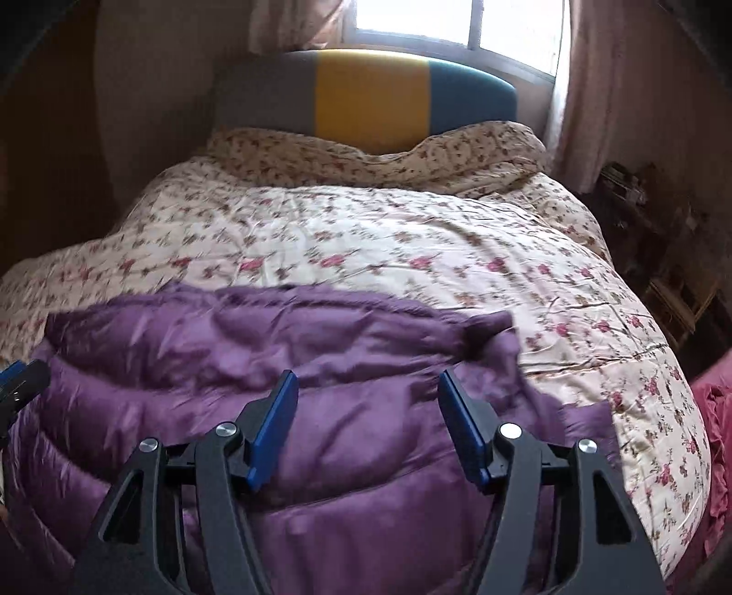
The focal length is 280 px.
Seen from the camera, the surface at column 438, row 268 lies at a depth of 0.314 meters.
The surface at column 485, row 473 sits 0.061 meters from the camera.
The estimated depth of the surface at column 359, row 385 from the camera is 0.148 meters.
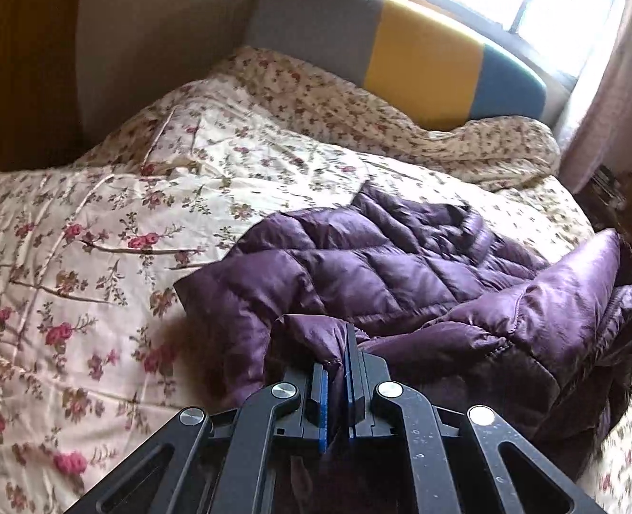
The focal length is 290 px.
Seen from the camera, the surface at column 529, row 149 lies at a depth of 0.830 meters.
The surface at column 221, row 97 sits 0.553 meters from the camera.
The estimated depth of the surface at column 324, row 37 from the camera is 0.663 meters.
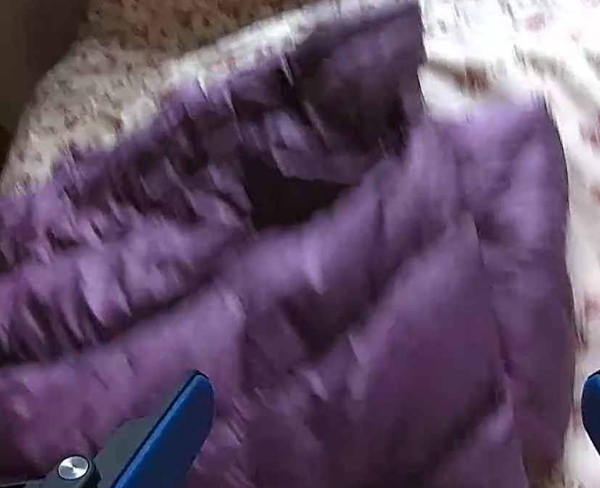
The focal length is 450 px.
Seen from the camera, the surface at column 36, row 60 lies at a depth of 0.826 meters.
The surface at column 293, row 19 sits 0.526 meters from the camera.
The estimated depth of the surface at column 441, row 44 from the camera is 0.323 meters.
